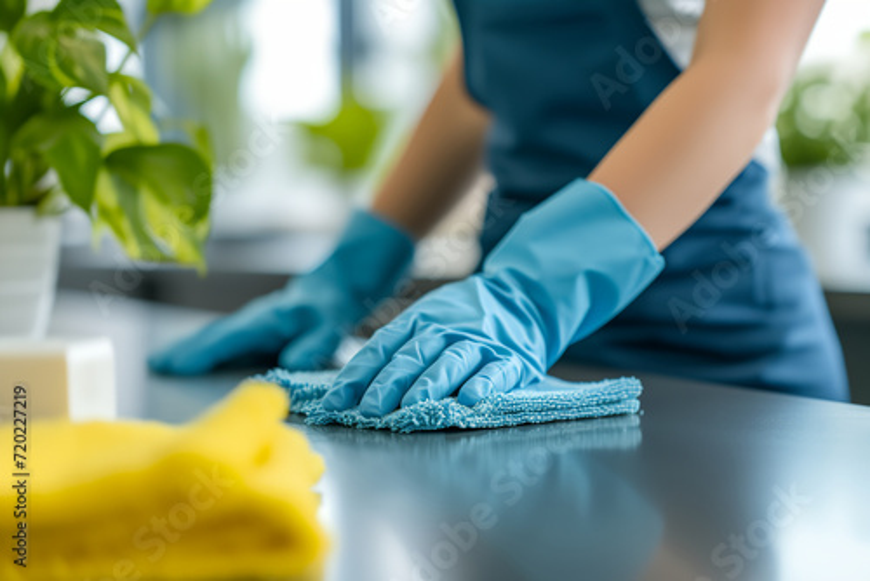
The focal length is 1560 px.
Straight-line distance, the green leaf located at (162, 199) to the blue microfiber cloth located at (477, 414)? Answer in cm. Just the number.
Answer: 33.2
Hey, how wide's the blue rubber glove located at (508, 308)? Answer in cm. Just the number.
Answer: 8.9
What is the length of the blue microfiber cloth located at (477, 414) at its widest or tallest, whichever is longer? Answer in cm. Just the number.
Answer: 24.4
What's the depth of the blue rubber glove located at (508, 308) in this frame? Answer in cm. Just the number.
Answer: 111.2
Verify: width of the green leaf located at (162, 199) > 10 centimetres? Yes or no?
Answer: No.
